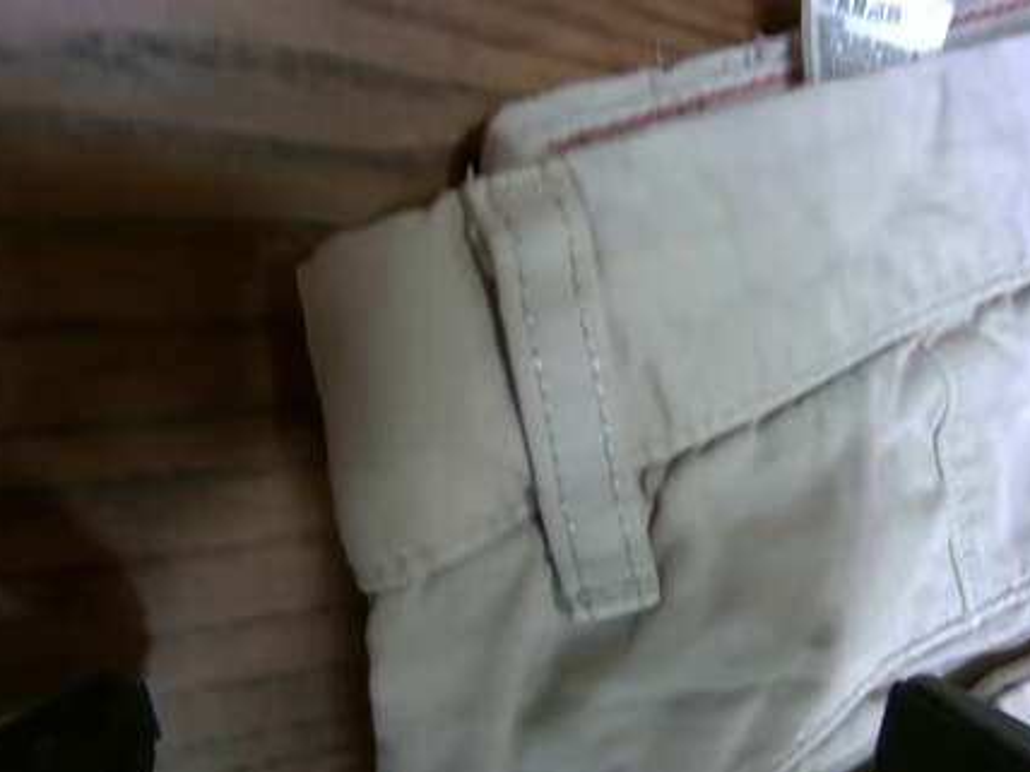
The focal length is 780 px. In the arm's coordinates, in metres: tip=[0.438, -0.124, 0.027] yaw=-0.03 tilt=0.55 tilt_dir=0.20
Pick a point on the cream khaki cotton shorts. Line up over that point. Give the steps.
Cream khaki cotton shorts: at (807, 371)
Where the gripper would land: (508, 710)
Error right in the image ≈ 0.046 m
Error up in the image ≈ 0.037 m
Image right, in the arm's axes = (cos(yaw), sin(yaw)) = (cos(-0.03), sin(-0.03)) = (1.000, -0.030)
Image up, in the arm's axes = (-sin(yaw), cos(yaw)) = (0.030, 1.000)
Move = error right × image right + error up × image up = 0.046 × (1.000, -0.030) + 0.037 × (0.030, 1.000) = (0.047, 0.036) m
Goal = tip + move = (0.438, -0.124) + (0.047, 0.036) = (0.485, -0.088) m
Length of the move = √(0.047² + 0.036²) = 0.059 m
Lined up before moving (within 0.02 m)? 0.059 ≥ 0.02, so no
